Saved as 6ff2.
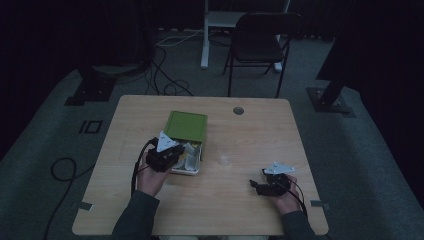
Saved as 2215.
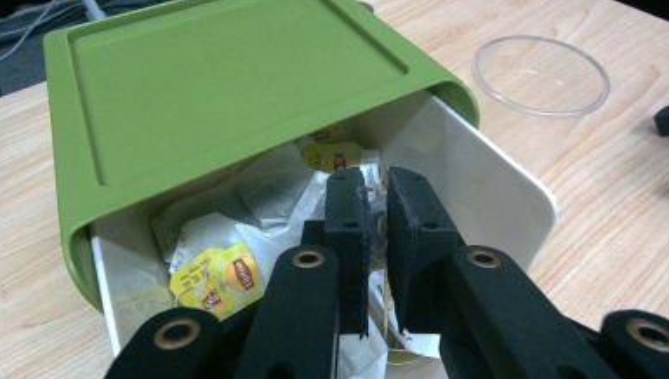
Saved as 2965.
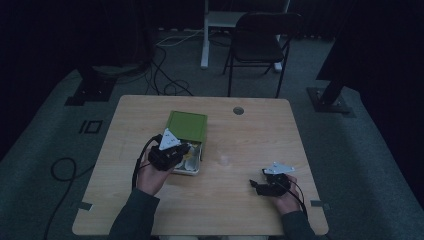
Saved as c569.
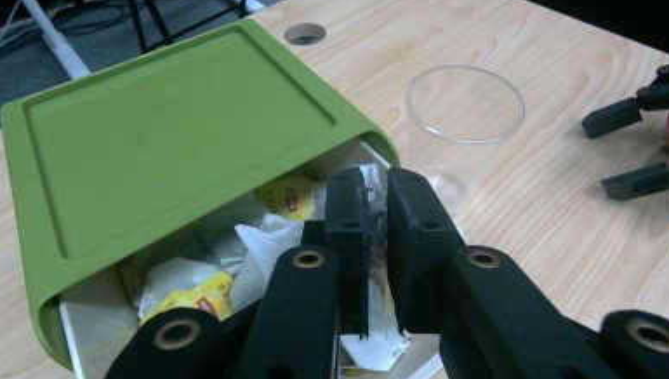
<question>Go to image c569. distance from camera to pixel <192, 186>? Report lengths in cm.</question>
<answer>15 centimeters</answer>
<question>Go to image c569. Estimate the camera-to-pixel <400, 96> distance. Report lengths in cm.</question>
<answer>37 centimeters</answer>
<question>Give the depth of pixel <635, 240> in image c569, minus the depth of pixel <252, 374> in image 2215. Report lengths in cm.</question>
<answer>22 centimeters</answer>
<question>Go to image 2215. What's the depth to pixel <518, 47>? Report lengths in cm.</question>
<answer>23 centimeters</answer>
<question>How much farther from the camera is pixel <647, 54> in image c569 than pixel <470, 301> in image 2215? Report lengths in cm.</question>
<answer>33 centimeters</answer>
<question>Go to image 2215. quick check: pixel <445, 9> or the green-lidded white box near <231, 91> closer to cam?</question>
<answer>the green-lidded white box near <231, 91></answer>
